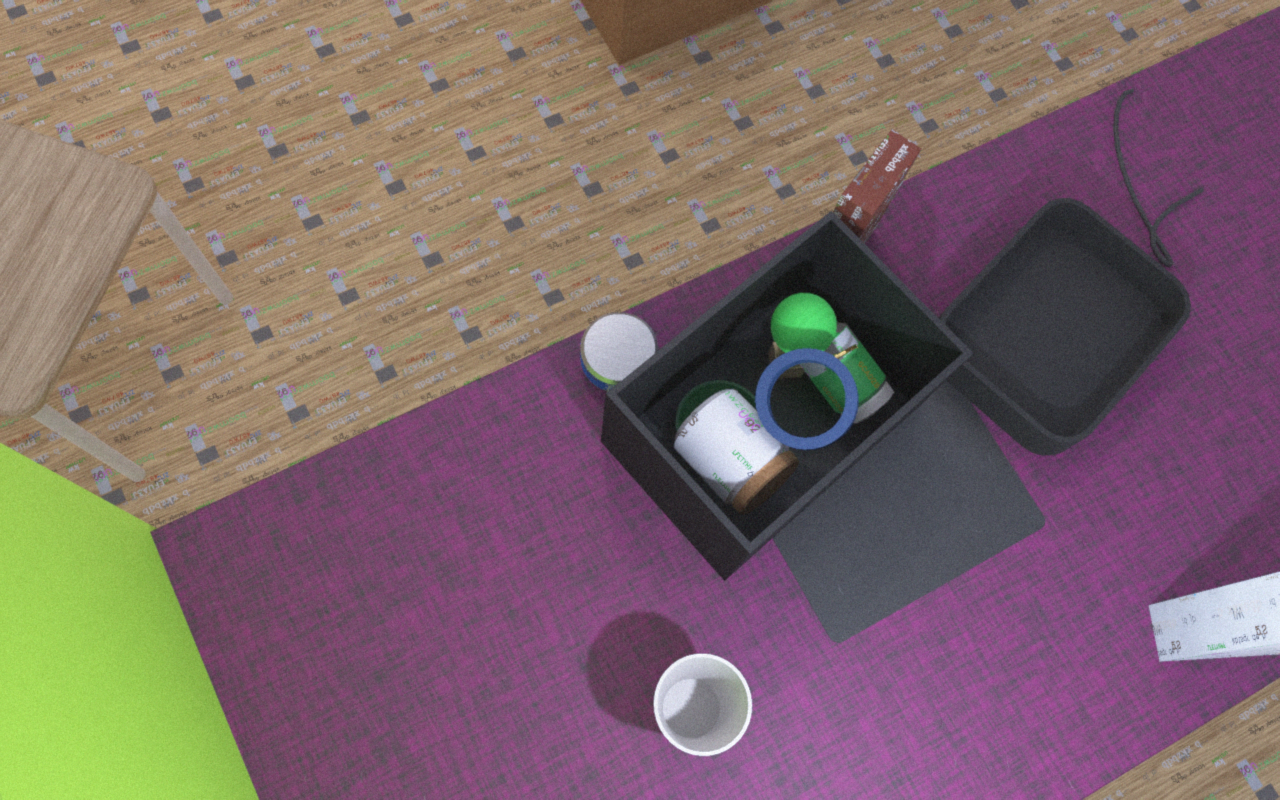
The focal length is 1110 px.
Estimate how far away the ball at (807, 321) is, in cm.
111.0
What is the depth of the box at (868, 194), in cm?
112.1
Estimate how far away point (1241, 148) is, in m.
1.371
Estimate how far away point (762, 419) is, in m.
1.083
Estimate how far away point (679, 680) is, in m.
1.124
